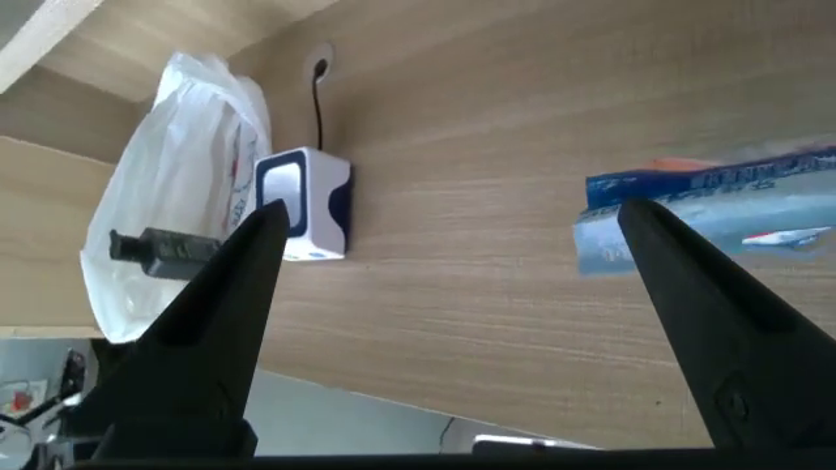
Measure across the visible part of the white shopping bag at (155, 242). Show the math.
Actual size ≈ 35.8 cm
Edges: (108, 338), (240, 75)
Size in the image = sqrt((240 - 108)^2 + (338 - 75)^2) = 294 px
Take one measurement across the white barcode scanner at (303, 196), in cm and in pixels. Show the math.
Actual size ≈ 12.4 cm
Edges: (303, 148), (303, 260)
Size in the image = 260 - 148 = 112 px
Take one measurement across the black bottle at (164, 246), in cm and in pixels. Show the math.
Actual size ≈ 6.3 cm
Edges: (159, 277), (167, 230)
Size in the image = sqrt((167 - 159)^2 + (277 - 230)^2) = 48 px
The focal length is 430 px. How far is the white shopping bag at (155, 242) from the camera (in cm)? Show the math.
Depth = focal length * actual size / size in the image = 430 * 35.8 / 294 = 52.4 cm
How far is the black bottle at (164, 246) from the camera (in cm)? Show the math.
Depth = focal length * actual size / size in the image = 430 * 6.3 / 48 = 56.4 cm
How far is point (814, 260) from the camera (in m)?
0.259
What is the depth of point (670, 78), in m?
0.321
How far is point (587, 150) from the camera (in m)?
0.346
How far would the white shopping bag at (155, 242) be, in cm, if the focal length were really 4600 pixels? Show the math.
Depth = focal length * actual size / size in the image = 4600 * 35.8 / 294 = 560.1 cm
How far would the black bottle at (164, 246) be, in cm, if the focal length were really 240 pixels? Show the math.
Depth = focal length * actual size / size in the image = 240 * 6.3 / 48 = 31.5 cm
